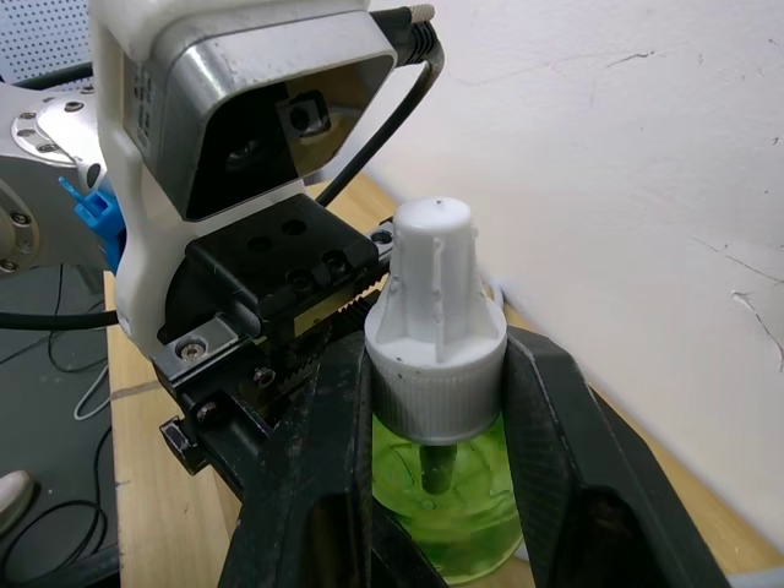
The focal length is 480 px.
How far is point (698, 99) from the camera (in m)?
0.219
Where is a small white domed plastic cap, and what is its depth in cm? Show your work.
Location: (434, 330)
Edge pixels: (435, 200), (435, 444)
Apparent size = 444 − 200 = 244 px
True size ≈ 4.3 cm
Distance = focal length × true size ÷ apparent size = 480 × 4.3 ÷ 244 = 8.5 cm
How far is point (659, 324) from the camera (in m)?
0.279
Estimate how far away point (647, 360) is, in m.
0.296
